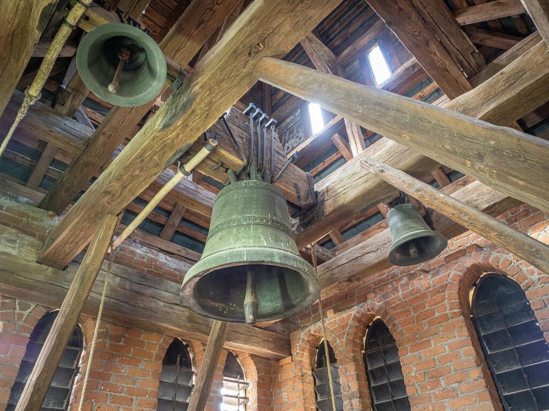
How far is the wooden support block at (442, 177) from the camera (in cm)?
417.6
